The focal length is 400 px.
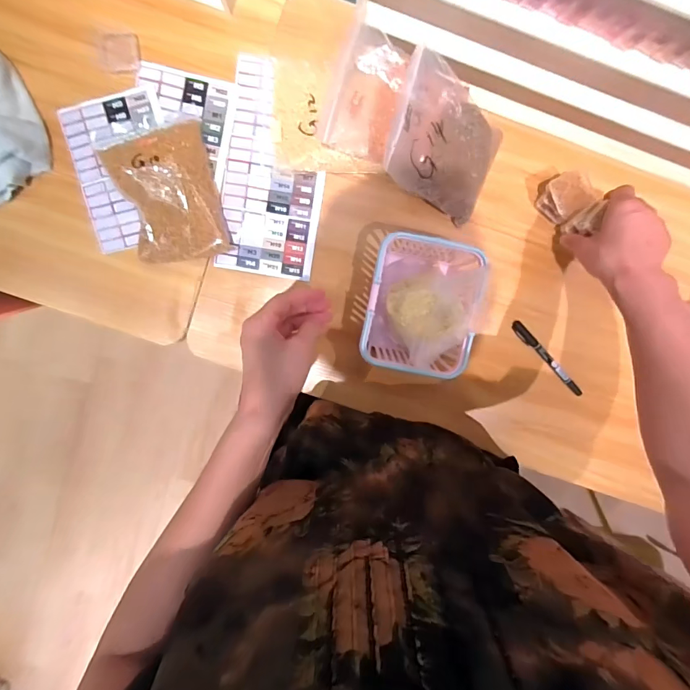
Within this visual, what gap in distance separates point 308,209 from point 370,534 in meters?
0.419

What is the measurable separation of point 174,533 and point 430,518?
20.3cm

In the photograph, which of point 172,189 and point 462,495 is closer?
point 462,495

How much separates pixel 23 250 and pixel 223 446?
432 mm

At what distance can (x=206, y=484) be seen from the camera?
33.4 cm

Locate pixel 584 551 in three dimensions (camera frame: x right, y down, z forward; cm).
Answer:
(15.6, 13.5, 26.0)

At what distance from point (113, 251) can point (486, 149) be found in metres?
0.498

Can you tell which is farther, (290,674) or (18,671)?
(18,671)

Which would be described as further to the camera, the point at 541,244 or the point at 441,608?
the point at 541,244

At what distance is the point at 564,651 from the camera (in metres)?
0.173

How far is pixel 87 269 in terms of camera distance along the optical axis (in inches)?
21.25

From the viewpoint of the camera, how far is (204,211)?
1.665 feet

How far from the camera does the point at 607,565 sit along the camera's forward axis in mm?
244

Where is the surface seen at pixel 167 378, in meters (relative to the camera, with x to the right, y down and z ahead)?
(-0.625, 0.117, 1.411)

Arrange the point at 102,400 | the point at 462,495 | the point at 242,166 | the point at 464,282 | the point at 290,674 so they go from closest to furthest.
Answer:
1. the point at 290,674
2. the point at 462,495
3. the point at 464,282
4. the point at 242,166
5. the point at 102,400

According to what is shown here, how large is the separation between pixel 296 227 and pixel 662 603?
1.627ft

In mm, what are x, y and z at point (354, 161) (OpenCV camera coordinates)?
(12, -230, 502)

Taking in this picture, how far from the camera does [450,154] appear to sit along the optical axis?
469 millimetres

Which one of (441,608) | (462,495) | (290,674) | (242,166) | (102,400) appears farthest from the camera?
(102,400)

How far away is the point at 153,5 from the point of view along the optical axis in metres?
0.507

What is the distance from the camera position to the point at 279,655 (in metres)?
0.179

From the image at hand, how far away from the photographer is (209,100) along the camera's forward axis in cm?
51.5

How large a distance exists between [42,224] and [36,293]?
0.303ft
